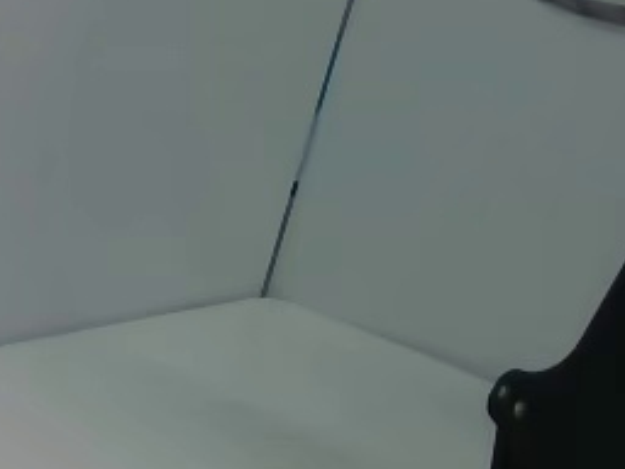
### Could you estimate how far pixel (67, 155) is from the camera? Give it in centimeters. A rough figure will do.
It's 70 centimeters away.

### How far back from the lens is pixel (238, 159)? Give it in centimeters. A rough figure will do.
Approximately 85 centimeters.

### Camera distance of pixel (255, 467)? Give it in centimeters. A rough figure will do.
Roughly 65 centimeters from the viewpoint.

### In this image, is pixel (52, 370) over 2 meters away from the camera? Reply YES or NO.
NO

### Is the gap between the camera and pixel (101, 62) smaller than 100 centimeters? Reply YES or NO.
YES

